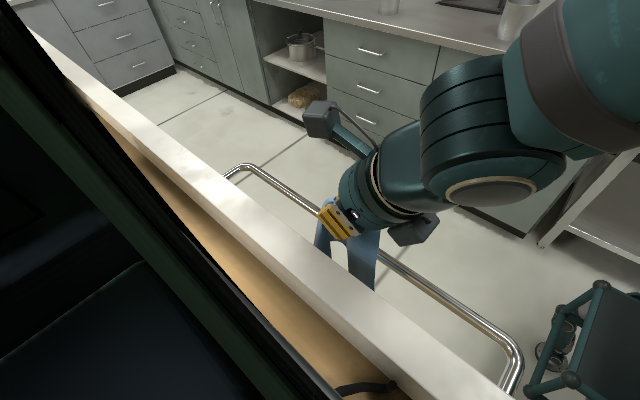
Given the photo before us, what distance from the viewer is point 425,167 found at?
165 mm

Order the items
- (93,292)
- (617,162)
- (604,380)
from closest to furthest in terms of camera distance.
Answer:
(93,292) < (604,380) < (617,162)

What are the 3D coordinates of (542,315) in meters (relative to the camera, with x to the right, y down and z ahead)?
(0.870, 0.452, 1.138)

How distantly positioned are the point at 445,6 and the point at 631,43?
1374 mm

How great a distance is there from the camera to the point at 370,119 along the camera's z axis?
147.5 cm

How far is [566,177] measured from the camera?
1007 millimetres

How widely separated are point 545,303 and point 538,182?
1.360 meters

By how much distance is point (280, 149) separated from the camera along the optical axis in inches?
75.50

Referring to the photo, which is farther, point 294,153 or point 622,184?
point 294,153

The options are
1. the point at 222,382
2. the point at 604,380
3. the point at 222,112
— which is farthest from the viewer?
the point at 222,112

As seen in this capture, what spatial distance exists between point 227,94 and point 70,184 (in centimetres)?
258.0

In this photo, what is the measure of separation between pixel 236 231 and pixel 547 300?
135.3cm

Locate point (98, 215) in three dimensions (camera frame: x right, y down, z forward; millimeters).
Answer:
(-94, 7, 123)

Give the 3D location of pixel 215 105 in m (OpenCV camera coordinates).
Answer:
(-0.840, -0.759, 2.338)

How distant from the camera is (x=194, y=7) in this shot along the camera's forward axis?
1967 millimetres

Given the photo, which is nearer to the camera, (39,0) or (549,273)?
(549,273)

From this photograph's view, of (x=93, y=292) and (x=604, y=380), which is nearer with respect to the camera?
(x=93, y=292)

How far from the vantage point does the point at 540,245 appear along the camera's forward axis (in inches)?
51.72

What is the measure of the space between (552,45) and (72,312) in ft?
0.615

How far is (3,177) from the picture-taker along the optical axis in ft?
0.319

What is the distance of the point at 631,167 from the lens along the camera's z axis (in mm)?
1341

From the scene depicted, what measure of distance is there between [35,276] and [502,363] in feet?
4.352

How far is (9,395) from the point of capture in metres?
0.075
